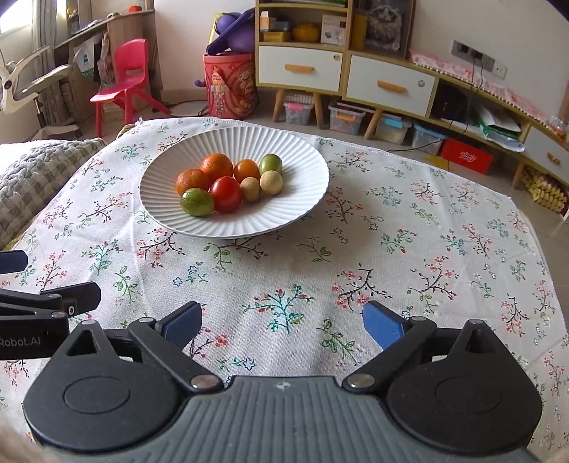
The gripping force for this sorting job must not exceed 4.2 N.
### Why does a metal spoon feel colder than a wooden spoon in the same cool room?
Metal conducts heat away from the hand more quickly than wood does.

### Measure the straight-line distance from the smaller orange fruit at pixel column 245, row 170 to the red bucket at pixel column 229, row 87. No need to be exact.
1.02 meters

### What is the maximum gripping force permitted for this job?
4.2 N

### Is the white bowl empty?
No, it is not.

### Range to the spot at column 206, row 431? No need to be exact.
0.04 meters

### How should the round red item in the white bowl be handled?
It should be grasped gently, with light and even pressure, to avoid bruising it.

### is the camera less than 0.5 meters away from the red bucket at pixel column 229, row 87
No

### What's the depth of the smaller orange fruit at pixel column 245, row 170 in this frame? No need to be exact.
0.29 meters

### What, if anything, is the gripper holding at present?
The gripper is open and is not holding anything.

